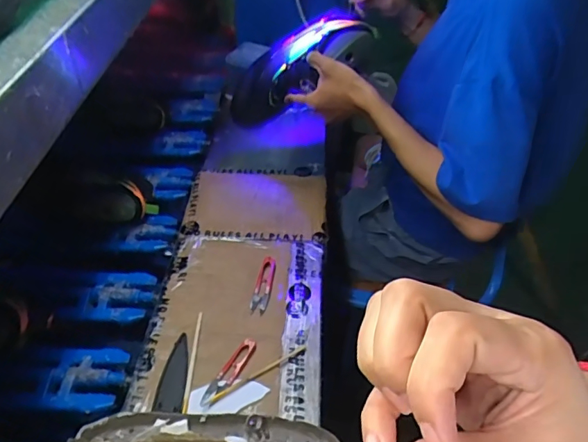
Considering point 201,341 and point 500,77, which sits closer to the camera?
point 500,77

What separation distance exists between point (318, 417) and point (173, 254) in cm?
35.1

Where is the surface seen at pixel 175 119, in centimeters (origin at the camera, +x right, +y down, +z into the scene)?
(-26.9, -22.8, 111.0)

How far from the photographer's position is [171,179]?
0.97 m

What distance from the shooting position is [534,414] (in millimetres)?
180

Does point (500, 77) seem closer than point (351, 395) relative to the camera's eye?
Yes

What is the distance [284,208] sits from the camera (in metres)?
0.86

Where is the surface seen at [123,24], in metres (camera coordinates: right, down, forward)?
(-0.223, -0.256, 0.641)

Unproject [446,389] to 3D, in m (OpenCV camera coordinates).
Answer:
(0.049, 0.055, 0.156)

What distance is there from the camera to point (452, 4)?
70.1 centimetres

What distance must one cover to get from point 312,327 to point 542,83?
430 mm

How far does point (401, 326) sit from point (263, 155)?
826 mm

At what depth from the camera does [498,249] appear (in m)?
0.94

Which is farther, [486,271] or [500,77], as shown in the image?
[486,271]

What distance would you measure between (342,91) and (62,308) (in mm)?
534

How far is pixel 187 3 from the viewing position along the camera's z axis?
136.8 cm

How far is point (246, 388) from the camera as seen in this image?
0.60 meters

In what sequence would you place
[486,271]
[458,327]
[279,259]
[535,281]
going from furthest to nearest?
[535,281]
[486,271]
[279,259]
[458,327]

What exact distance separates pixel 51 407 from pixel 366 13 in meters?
0.75

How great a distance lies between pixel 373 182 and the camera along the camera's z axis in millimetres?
1002

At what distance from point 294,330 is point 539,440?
1.658 feet

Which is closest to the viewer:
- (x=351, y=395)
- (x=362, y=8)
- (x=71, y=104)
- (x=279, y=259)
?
(x=71, y=104)

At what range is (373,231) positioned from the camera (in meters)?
0.96
